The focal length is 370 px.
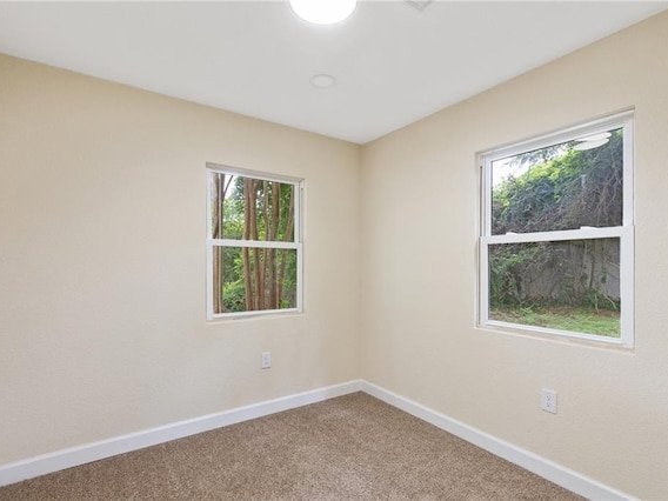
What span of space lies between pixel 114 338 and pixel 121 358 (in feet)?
0.46

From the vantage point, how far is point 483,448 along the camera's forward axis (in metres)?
2.42

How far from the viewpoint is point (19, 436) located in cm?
203

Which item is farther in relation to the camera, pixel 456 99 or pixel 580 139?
pixel 456 99

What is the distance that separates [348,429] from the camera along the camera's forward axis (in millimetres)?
2688

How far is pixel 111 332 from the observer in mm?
2298

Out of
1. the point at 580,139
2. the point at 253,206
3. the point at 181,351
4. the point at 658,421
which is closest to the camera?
the point at 658,421

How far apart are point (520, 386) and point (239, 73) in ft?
8.39

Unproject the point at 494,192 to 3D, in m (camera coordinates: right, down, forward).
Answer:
(1.10, -0.40, 2.55)

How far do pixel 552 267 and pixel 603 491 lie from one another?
117 centimetres

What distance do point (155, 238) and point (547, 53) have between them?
2614mm

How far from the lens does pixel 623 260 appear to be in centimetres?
189

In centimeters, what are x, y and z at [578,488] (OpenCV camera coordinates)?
(129, 125, 197)

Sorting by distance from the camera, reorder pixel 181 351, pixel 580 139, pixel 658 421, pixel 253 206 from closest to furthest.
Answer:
pixel 658 421 < pixel 580 139 < pixel 181 351 < pixel 253 206

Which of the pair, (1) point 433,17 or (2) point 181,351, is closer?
(1) point 433,17

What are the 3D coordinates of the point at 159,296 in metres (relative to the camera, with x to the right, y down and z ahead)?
(-1.18, 0.31, 2.48)

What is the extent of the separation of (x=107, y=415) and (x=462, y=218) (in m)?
2.67

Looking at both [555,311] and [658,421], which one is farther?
[555,311]

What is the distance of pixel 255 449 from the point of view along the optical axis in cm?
240

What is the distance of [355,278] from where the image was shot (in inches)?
140

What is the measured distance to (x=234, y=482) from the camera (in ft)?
6.71

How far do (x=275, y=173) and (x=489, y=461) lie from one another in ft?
8.28

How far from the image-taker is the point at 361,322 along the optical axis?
11.7ft
